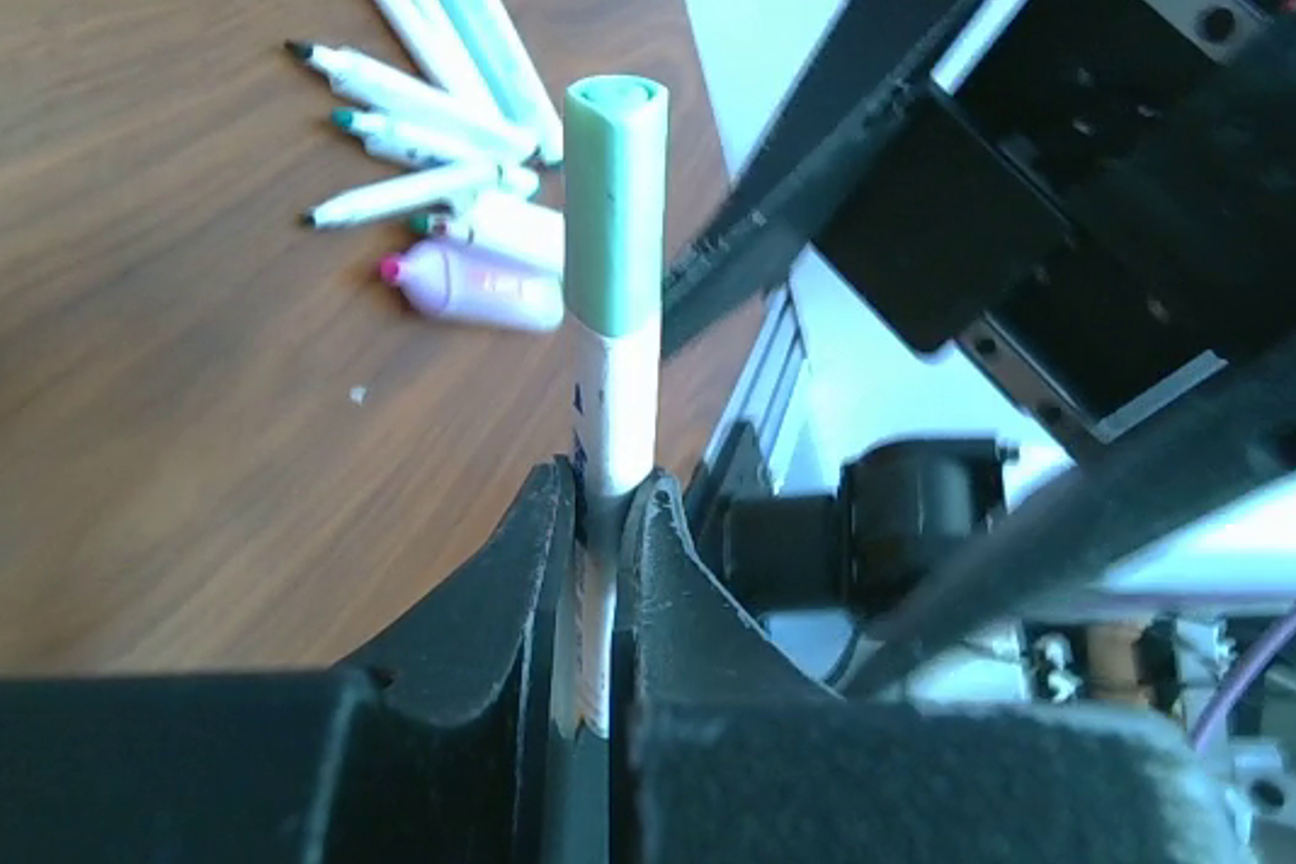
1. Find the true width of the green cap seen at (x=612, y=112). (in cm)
The real-world width of the green cap seen at (x=612, y=112) is close to 1.2 cm.
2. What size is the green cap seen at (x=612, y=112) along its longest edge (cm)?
Along its longest axis, the green cap seen at (x=612, y=112) measures 3.2 cm.
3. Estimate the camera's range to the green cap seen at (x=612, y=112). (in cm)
The green cap seen at (x=612, y=112) has a depth from the camera of 10.6 cm.
